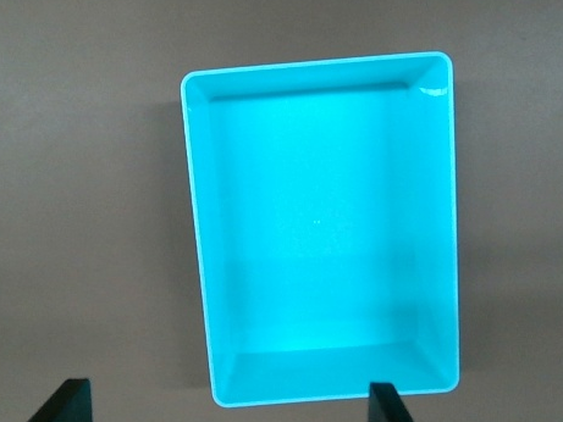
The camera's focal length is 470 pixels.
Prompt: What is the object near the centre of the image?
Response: It is a bright blue rectangular tray with raised sides.

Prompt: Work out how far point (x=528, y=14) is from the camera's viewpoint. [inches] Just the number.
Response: 18.2

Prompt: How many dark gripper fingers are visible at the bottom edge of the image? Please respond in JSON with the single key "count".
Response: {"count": 2}

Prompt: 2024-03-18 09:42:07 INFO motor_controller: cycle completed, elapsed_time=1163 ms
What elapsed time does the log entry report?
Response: The log entry reports an elapsed time of 1163 ms.

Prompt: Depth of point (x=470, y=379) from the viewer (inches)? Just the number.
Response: 20.2

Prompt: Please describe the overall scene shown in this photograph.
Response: A bright blue, open rectangular container rests on a plain grey-brown surface and is viewed from above. It appears to be empty. Two dark gripper fingers are visible along the bottom edge of the image.

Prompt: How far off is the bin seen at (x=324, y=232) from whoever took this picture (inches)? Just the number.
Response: 19.2

